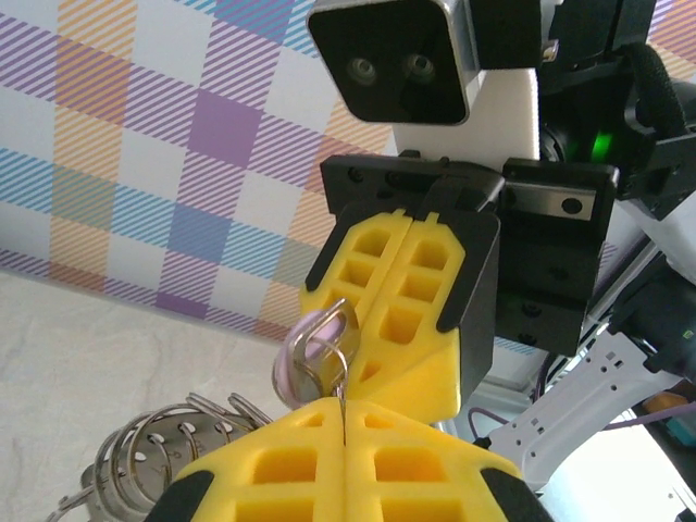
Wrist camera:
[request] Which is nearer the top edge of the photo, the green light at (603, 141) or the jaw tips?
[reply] the green light at (603, 141)
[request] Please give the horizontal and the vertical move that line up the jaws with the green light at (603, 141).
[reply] 12.8 cm to the right, then 3.4 cm up
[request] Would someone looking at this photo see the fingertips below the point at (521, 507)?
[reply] no
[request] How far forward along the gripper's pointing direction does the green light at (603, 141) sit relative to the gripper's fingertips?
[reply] 14.5 cm
